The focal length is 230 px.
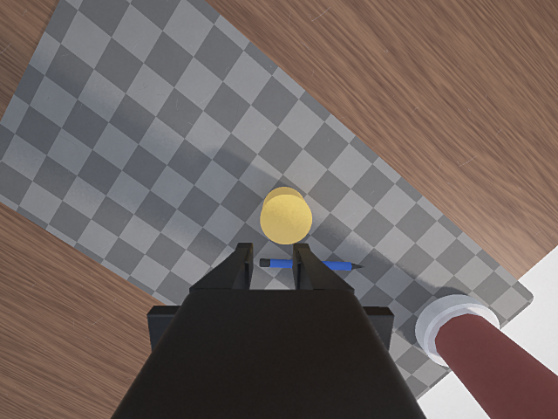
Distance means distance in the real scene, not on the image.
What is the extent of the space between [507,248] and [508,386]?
149 millimetres

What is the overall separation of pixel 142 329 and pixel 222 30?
343 millimetres

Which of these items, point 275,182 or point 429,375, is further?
point 429,375

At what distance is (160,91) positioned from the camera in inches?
8.57

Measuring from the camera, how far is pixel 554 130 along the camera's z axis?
0.770 ft

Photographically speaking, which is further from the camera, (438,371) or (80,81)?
(438,371)

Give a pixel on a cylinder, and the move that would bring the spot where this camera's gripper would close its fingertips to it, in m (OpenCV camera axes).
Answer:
(285, 216), offset (0.010, -0.026, 0.047)

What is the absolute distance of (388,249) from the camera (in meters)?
0.260

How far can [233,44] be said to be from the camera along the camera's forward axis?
0.210 m

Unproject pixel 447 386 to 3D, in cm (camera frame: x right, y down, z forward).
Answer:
(88.8, 92.9, 119.3)

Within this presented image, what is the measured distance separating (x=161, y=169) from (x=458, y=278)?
1.178 ft

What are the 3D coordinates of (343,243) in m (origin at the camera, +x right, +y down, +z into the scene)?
(0.074, 0.038, 0.257)

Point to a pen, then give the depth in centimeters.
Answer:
[288, 264], 25.2 centimeters

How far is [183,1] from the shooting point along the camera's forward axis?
0.201m

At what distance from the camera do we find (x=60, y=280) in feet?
0.872

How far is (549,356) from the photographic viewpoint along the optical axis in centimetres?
115.8

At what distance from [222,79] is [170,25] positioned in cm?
6.3

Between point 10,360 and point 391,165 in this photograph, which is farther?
point 10,360

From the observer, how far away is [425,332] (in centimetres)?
26.6
